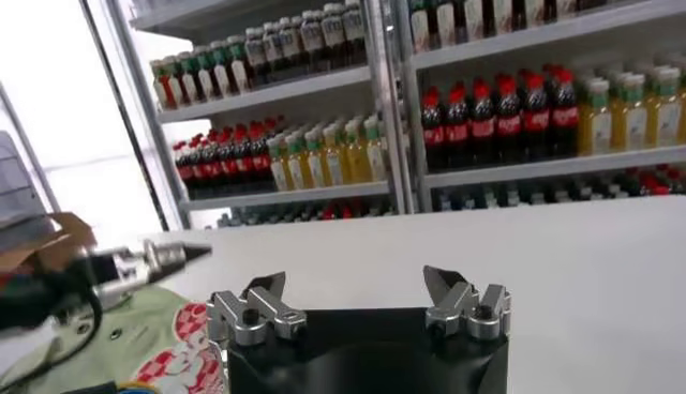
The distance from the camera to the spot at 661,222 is 48.7 centimetres.
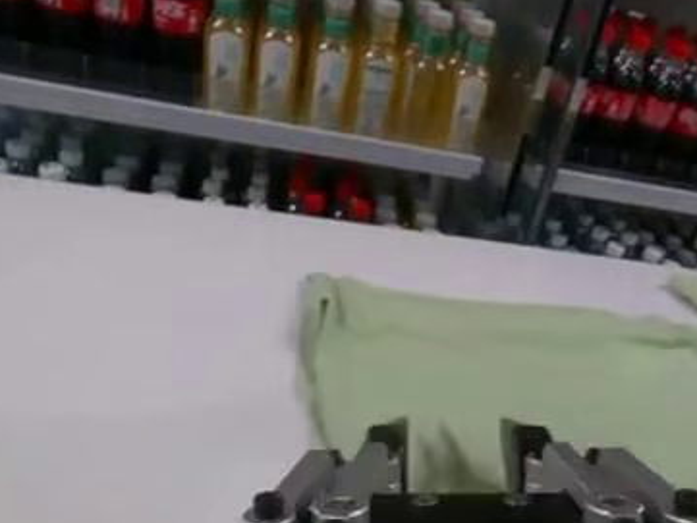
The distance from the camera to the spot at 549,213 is 127.7 centimetres.
